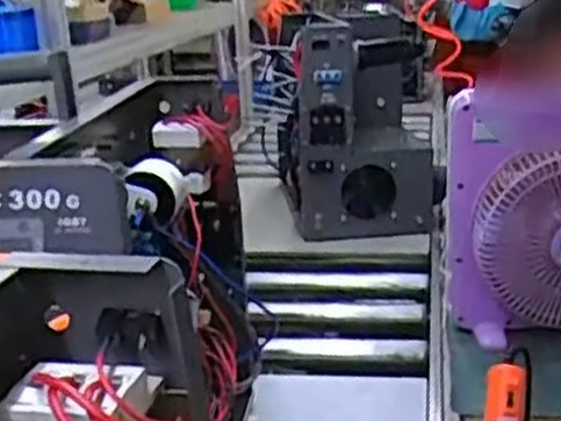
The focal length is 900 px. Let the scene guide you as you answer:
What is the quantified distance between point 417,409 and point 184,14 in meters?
1.46

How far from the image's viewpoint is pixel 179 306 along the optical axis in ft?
1.42

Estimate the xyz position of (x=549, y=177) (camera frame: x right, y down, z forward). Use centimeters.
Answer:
(33.7, -4.2, 110.3)

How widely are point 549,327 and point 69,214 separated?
0.76 metres

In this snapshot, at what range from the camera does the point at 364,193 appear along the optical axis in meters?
1.69

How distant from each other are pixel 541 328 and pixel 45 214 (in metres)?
0.78

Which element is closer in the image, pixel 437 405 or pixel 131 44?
pixel 437 405

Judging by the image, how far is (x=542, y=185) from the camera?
1.11m

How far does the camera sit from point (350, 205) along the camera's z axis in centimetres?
169.7

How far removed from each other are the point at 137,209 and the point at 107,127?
10.5 cm

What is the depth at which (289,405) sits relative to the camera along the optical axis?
1.12 metres

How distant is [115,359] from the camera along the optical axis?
0.45m

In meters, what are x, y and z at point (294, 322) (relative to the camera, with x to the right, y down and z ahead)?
(0.023, 0.183, 1.458)

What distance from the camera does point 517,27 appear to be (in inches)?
71.19

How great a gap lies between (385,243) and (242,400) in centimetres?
69.3

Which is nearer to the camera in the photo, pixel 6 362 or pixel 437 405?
pixel 6 362

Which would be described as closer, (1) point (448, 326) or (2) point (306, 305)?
(1) point (448, 326)

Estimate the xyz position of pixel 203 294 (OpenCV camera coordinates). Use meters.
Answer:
(-0.084, 0.093, 0.991)

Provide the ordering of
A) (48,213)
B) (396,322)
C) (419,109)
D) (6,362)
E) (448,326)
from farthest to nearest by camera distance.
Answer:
(419,109) > (396,322) > (448,326) > (48,213) > (6,362)

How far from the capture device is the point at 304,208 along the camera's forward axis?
165.2 centimetres

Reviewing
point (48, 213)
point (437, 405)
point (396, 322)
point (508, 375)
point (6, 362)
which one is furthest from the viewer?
point (396, 322)

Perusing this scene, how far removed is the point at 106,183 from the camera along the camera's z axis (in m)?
0.65

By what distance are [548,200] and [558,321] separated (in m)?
0.17
